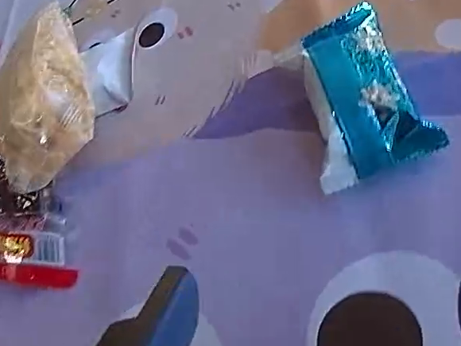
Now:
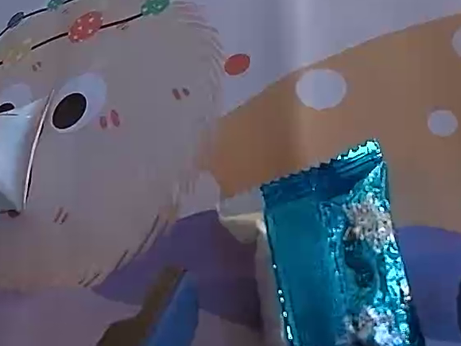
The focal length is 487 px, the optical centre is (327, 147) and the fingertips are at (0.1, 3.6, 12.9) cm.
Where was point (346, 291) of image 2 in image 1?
[361, 76]
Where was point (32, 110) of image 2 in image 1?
[123, 38]
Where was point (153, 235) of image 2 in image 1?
[231, 93]
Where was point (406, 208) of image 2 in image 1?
[396, 42]
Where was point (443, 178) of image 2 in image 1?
[418, 23]
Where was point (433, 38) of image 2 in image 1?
out of view
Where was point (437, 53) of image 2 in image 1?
out of view
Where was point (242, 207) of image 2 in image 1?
[290, 53]
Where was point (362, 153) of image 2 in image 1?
[361, 9]
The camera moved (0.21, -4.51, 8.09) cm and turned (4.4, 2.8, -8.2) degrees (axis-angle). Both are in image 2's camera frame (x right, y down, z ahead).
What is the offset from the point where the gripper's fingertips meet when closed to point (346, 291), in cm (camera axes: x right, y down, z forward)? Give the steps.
Match in image 1: (361, 76)
Lens distortion: small
Without the rotation = (361, 76) rotated by (-4.4, -2.8, 8.2) degrees = (344, 118)
Shift in y = 118 − 291 = -173 px
Pixels from centre = 118 − 147 = -29 px
Depth = (focal length × move down − pixels from centre × move ahead) ÷ shift = (487 × (-4.51) − (-29) × 8.09) ÷ (-173) = (-2196.37 − (-234.61)) ÷ (-173) = -1961.76 ÷ (-173) = 11.3 cm
Right of the camera ≈ 0.5 cm
Down from the camera ≈ 3.5 cm
From the fingertips = (right, down, depth) − fingertips = (0.5, 3.5, 11.3) − (0.1, 3.6, 12.9) = (0.4, -0.1, -1.6) cm
Is that point where the fingertips would close? yes
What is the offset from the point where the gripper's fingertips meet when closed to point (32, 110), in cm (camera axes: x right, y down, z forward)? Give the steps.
Match in image 1: (123, 38)
Lens distortion: too large to triangulate
Estimated depth ≈ 17.5 cm
Right of the camera ≈ -12.3 cm
Down from the camera ≈ -1.5 cm
From the fingertips = (right, down, depth) − fingertips = (-12.3, -1.5, 17.5) − (0.1, 3.6, 12.9) = (-12.4, -5.1, 4.6) cm
Is that point where the fingertips would close? no
